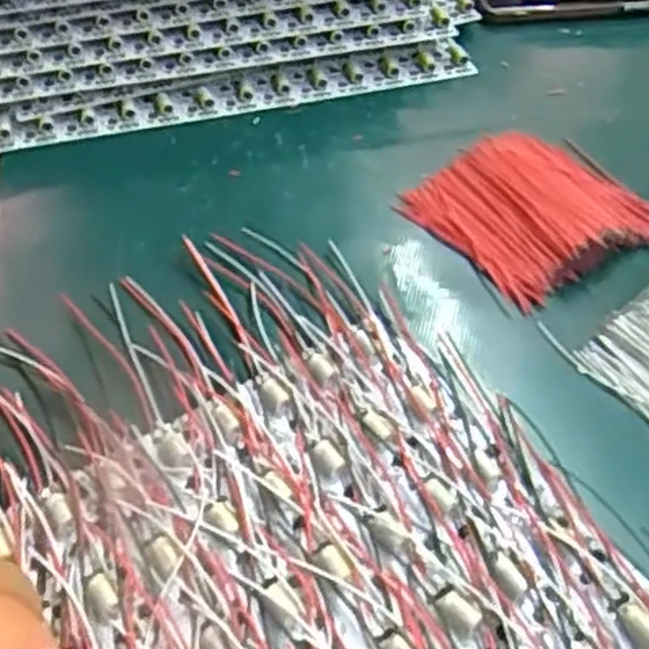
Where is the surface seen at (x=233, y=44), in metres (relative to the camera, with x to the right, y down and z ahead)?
(-0.052, -0.161, 0.488)

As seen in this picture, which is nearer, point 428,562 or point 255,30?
point 428,562

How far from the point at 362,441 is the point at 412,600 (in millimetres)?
61

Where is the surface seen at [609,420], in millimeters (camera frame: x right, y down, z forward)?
(111, 36, 355)

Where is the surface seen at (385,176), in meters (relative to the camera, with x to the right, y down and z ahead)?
(0.031, -0.077, 0.451)

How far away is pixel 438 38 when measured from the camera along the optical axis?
1.689 feet

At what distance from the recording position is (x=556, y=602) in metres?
0.303

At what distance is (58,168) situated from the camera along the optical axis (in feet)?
1.523

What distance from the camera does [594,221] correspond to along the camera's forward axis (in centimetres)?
40.7

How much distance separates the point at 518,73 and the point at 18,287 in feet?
1.033

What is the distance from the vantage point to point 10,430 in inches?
13.53

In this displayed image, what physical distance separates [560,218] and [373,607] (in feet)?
0.661

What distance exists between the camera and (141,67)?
0.480 metres

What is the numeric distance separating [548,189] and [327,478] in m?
0.182

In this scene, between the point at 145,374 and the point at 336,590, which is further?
the point at 145,374

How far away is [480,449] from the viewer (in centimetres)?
33.9

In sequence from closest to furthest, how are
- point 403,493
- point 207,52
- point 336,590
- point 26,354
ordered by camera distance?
point 336,590
point 403,493
point 26,354
point 207,52

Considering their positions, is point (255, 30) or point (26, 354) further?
point (255, 30)

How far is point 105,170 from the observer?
0.463 metres

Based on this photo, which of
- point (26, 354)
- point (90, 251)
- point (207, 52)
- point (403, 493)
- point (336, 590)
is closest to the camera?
point (336, 590)

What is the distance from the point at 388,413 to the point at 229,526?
0.075 m

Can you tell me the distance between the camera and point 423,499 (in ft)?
1.067

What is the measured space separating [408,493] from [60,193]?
9.58 inches
